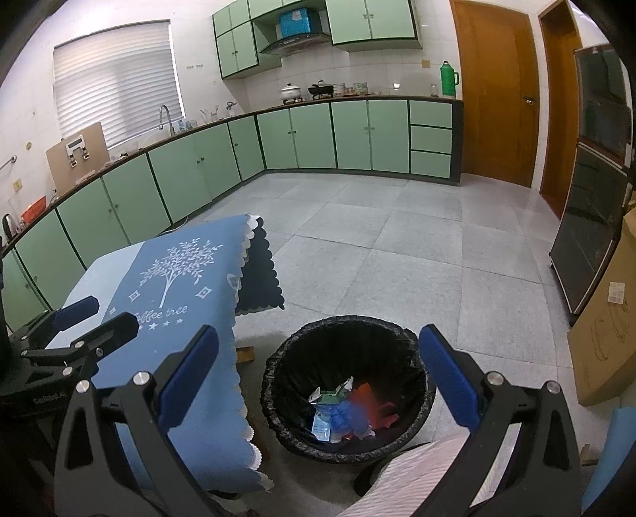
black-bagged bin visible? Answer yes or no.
yes
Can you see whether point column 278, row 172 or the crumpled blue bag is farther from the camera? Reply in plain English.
Checking point column 278, row 172 against the crumpled blue bag, the farther from the camera turns out to be point column 278, row 172.
